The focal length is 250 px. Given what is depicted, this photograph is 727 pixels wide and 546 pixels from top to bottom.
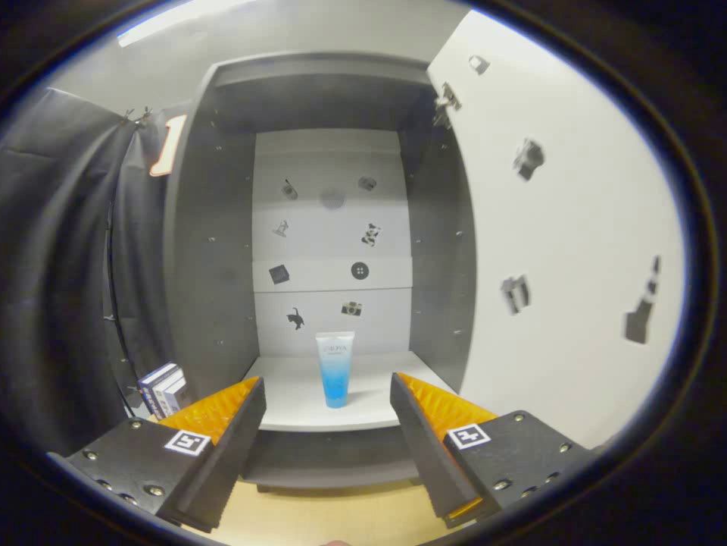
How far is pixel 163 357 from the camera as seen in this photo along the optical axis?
53.2 centimetres

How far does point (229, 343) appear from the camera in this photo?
32.6 centimetres

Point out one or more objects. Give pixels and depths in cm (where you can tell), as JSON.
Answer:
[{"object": "pale wooden table", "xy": [322, 519]}, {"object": "cabinet", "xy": [322, 98], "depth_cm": 36.0}]

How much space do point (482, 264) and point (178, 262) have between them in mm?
340

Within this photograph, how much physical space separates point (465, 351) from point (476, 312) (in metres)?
0.07

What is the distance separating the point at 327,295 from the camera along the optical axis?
0.51m

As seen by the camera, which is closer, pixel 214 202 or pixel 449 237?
pixel 214 202

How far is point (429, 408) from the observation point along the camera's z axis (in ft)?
0.34

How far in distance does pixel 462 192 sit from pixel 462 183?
15 millimetres

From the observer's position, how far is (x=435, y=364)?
15.58 inches

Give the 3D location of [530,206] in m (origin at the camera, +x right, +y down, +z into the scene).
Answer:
(0.152, -0.068, 0.178)

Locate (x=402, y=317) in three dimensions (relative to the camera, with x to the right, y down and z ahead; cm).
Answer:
(8.7, 11.0, 53.1)

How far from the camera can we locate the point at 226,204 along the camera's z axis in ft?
1.12

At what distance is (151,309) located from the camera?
1.728ft

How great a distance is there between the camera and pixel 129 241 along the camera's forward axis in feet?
1.66

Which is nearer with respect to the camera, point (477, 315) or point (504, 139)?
point (504, 139)

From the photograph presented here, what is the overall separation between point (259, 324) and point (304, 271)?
0.533 ft

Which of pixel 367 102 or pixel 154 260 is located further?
pixel 154 260
